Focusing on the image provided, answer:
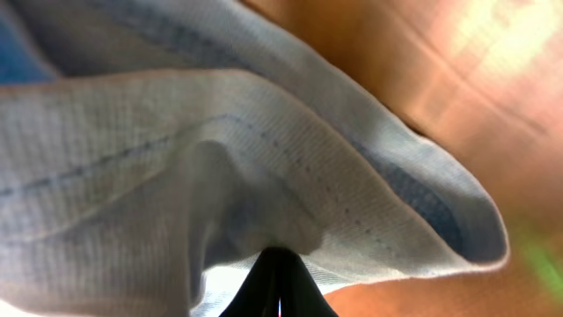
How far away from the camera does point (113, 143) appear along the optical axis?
0.198ft

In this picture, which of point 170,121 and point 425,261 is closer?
point 170,121

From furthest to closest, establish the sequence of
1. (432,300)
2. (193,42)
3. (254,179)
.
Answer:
(432,300)
(254,179)
(193,42)

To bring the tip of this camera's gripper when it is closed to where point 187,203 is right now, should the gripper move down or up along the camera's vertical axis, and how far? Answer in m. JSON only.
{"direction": "up", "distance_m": 0.022}

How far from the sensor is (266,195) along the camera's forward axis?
78mm

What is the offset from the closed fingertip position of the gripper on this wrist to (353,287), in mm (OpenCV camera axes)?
(29, 15, 14)

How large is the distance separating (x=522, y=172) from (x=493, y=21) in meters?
0.038

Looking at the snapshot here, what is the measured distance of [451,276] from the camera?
97mm

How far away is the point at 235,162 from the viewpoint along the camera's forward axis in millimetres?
72

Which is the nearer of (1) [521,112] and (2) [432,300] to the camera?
(1) [521,112]

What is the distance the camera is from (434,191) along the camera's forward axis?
2.91 inches

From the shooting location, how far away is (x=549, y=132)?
0.189 ft

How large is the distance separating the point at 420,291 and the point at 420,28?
0.096 m

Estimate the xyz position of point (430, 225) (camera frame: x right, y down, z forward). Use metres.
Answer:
(0.042, 0.019, 0.079)

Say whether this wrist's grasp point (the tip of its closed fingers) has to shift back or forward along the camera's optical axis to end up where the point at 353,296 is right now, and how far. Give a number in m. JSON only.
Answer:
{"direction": "forward", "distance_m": 0.019}

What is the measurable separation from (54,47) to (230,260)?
0.070 meters

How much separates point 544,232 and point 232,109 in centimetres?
9.0

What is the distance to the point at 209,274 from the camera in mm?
92

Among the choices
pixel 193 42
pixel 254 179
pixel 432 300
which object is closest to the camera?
pixel 193 42

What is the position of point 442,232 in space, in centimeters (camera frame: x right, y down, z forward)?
(4.6, 2.1, 8.0)

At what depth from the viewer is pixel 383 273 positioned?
0.089m

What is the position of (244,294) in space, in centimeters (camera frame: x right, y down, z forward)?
(-0.7, 3.0, 6.2)

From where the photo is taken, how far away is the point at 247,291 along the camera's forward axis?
6.3cm

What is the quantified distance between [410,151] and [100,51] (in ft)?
0.224

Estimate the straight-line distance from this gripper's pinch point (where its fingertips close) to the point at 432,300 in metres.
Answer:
0.065

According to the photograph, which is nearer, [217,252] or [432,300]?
[217,252]

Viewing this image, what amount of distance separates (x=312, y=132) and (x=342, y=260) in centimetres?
4.4
